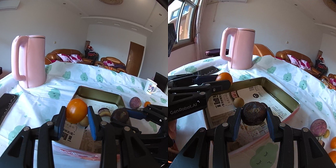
Please determine how far apart the tin tray at x=99, y=91 and the pink kettle at x=30, y=60 are. Answer in meters. A rough figure will do. Format: JSON
Answer: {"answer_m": 0.3}
Please determine how far apart the spot at pixel x=73, y=54 and the spot at pixel x=109, y=132 are. Answer in meters. A rough figure will do. Format: JSON
Answer: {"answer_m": 3.3}
Please determine how far apart the spot at pixel x=106, y=43 and the spot at pixel x=101, y=86 are. Answer in meters. A rough figure will do. Format: JSON
Answer: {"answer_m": 4.4}
